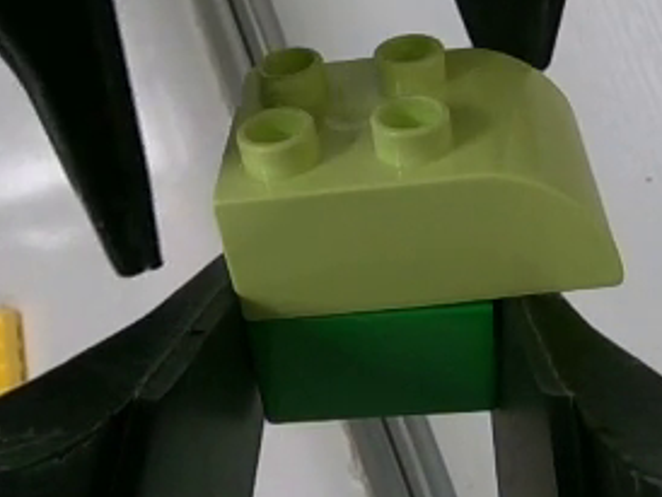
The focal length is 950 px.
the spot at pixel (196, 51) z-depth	0.453 m.
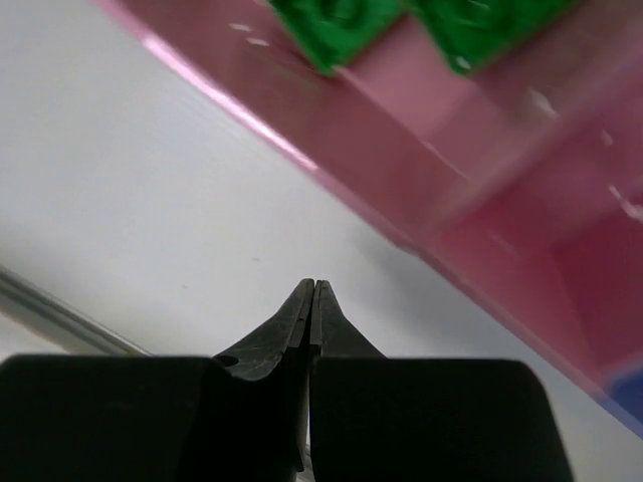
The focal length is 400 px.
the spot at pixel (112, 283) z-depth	0.260 m.
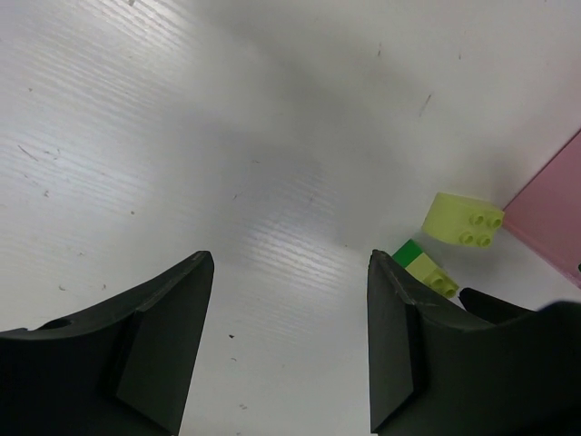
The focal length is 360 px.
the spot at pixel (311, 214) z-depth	0.246 m.
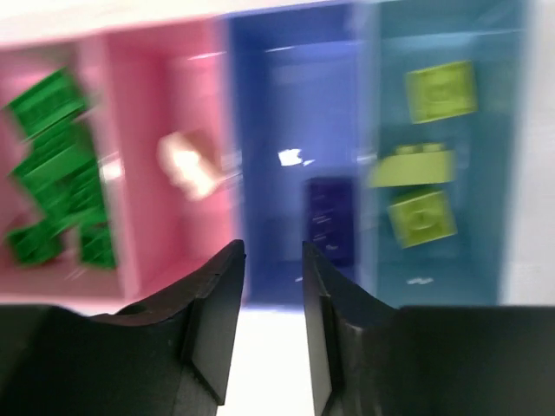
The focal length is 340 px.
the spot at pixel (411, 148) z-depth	0.221 m.
